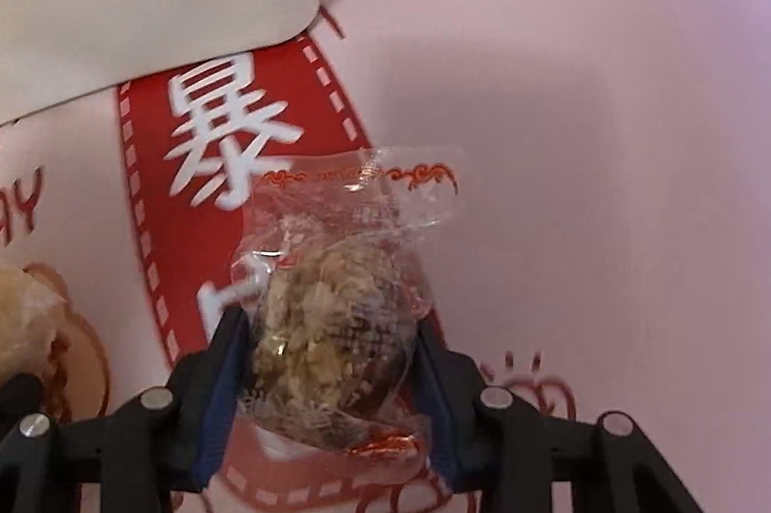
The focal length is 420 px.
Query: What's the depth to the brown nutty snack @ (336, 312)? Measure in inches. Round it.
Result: 4
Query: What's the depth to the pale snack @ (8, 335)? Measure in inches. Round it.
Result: 4
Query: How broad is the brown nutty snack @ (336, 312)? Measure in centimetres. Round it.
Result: 4
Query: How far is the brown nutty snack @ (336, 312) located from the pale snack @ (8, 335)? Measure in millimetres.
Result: 116
